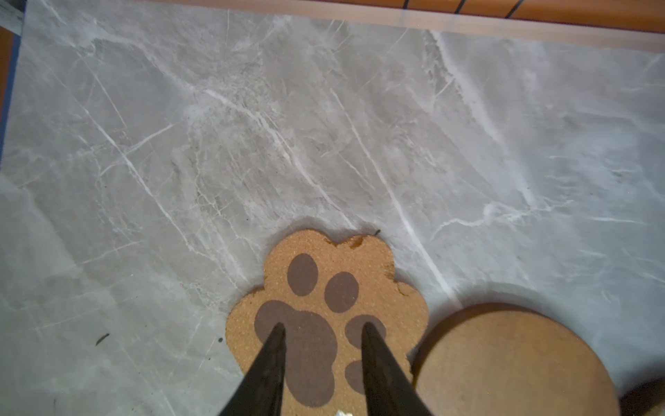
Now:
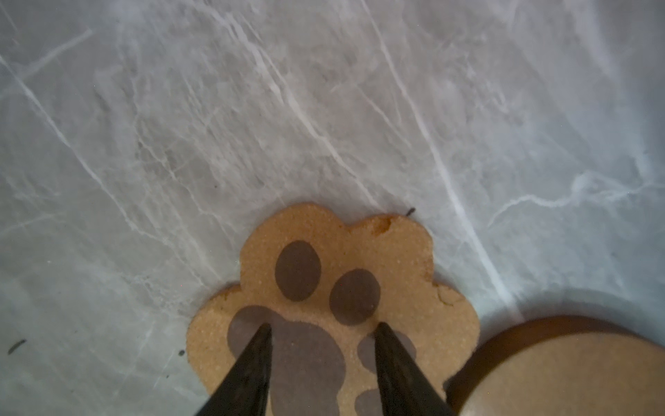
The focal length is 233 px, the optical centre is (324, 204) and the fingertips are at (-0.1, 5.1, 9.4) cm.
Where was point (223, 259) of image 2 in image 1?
[251, 268]
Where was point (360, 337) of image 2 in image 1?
[346, 321]
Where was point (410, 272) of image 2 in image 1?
[377, 273]
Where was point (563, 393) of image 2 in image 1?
[488, 356]
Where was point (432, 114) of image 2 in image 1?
[387, 168]
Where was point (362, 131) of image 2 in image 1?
[342, 180]
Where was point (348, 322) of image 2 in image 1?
[338, 310]
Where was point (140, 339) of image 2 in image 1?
[191, 331]
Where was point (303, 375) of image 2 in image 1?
[307, 351]
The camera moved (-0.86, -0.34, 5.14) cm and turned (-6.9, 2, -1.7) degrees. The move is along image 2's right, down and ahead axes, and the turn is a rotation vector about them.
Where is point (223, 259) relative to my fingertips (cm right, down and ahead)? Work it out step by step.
Same point in image 1: (251, 268)
Lens distortion: small, but non-square pixels can throw off triangulation
Estimated depth ≈ 10.9 cm
Right of the camera ≈ -4.7 cm
Down from the camera ≈ 2.4 cm
Offset = (right, down, depth) - fingertips = (-4.7, 2.4, 10.9) - (-0.1, 5.1, 9.4) = (-4.6, -2.7, 1.5) cm
Would the fingertips close on that exact spot? no
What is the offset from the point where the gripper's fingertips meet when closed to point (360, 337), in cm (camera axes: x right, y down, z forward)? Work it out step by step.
Same point in image 1: (346, 321)
Lens distortion: small
Corrected for the turn = (346, 321) rotated by (6.9, -2, 1.7) degrees = (334, 288)
Parallax in y = 288 - 337 = -49 px
Pixels from centre = 288 - 204 = 84 px
Depth = (focal length × move down - pixels from centre × move ahead) / parallax = (233 × (-0.34) - 84 × 5.14) / (-49) = (-79.22 - 431.76) / (-49) = -510.98 / (-49) = 10.4 cm
Right of the camera ≈ 1.6 cm
Down from the camera ≈ 5.6 cm
Offset = (right, down, depth) - fingertips = (1.6, 5.6, 10.4) - (-0.1, 5.1, 9.4) = (1.7, 0.5, 1.0) cm
Would the fingertips close on that exact spot? maybe
